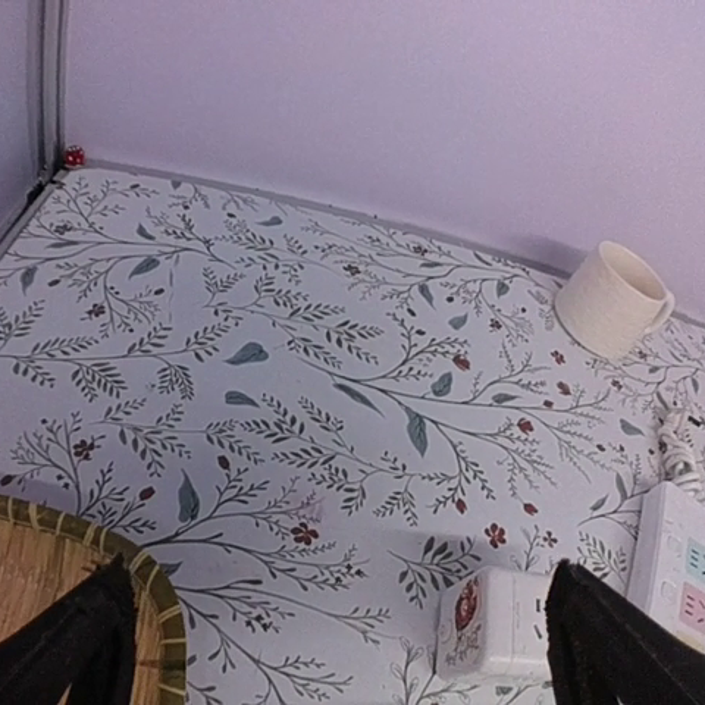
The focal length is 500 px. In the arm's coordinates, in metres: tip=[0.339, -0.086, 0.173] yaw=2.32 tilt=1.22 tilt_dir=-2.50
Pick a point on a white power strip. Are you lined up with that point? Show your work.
White power strip: at (676, 576)
Going straight down, the gripper lands at: (246, 672)
Offset right in the picture ≈ 0.288 m
Offset up in the picture ≈ 0.046 m
Picture right, in the arm's axes = (cos(yaw), sin(yaw)) = (cos(2.32), sin(2.32)) = (-0.681, 0.732)
Picture up, in the arm's axes = (-sin(yaw), cos(yaw)) = (-0.732, -0.681)
Move = offset right × picture right + offset up × picture up = 0.288 × (-0.681, 0.732) + 0.046 × (-0.732, -0.681) = (-0.230, 0.179) m
New position = tip + move = (0.339, -0.086) + (-0.230, 0.179) = (0.109, 0.093) m
Distance to move = √((-0.230)² + 0.179²) = 0.291 m
Lined up (within 0.02 m)? 0.291 ≥ 0.02, so no
